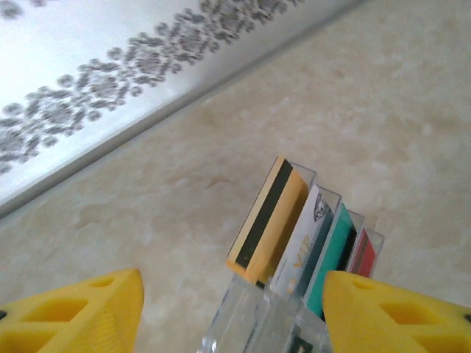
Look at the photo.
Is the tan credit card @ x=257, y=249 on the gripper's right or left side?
Pretty sure it's right.
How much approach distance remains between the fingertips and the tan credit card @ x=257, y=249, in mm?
Around 88 millimetres to go.
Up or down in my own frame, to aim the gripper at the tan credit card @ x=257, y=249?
The gripper should go down.
